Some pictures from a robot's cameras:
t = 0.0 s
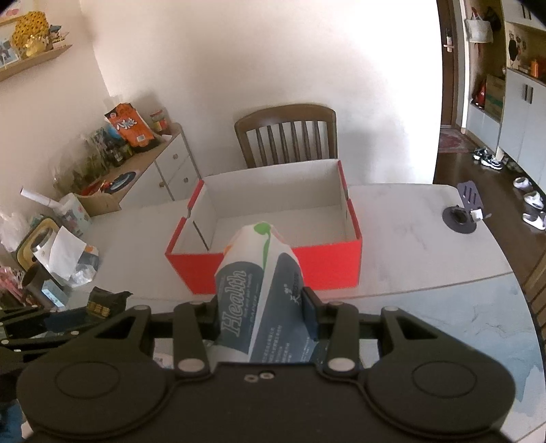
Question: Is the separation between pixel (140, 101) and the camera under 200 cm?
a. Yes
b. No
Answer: a

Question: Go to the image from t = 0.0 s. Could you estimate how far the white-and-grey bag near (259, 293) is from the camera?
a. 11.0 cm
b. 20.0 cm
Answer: a

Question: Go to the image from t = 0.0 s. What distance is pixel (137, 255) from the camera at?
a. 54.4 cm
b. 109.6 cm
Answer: a

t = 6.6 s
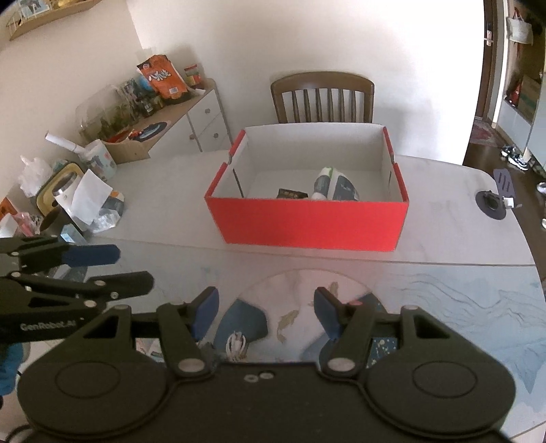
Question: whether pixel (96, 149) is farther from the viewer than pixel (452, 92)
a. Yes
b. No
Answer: b

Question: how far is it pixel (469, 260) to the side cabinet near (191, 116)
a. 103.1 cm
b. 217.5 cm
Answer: a

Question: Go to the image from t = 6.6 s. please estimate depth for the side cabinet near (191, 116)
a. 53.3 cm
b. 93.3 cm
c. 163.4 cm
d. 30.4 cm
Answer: b

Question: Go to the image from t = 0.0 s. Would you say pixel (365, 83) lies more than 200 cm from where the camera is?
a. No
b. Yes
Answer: a

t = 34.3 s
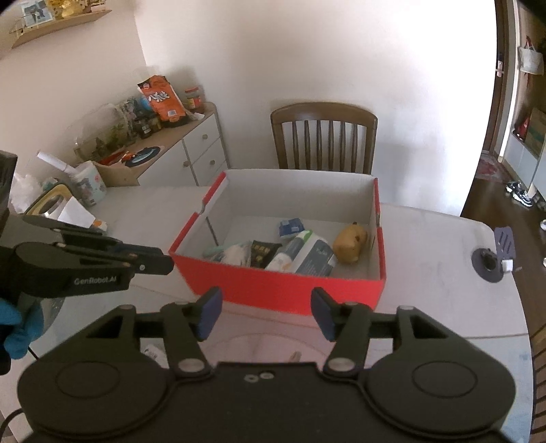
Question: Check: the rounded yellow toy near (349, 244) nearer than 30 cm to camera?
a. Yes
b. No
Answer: b

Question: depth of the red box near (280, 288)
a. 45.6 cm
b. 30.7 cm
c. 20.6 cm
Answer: b

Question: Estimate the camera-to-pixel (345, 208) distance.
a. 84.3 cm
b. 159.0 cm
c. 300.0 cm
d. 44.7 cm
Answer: d

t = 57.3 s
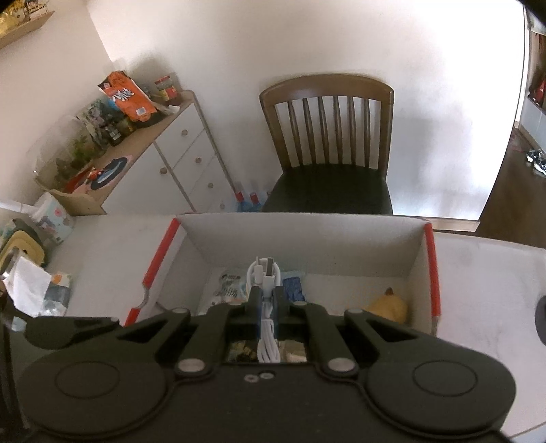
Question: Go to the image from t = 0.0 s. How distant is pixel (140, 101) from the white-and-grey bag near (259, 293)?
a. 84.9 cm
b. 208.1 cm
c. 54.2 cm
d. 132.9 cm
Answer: d

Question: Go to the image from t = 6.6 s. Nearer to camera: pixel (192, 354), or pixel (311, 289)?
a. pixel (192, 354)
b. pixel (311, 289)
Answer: a

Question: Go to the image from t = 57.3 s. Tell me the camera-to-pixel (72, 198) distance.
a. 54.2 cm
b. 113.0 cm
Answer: a

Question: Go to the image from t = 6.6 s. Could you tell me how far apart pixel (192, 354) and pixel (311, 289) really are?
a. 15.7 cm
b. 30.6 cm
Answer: b

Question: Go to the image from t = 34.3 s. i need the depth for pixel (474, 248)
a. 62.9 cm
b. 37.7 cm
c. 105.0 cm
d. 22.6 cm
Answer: b

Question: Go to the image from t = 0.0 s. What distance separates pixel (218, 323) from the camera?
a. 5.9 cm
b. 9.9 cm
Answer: b

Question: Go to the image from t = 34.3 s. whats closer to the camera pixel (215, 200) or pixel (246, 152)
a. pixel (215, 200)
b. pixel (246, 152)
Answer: a

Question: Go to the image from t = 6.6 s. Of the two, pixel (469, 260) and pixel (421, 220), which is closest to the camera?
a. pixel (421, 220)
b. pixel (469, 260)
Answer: b

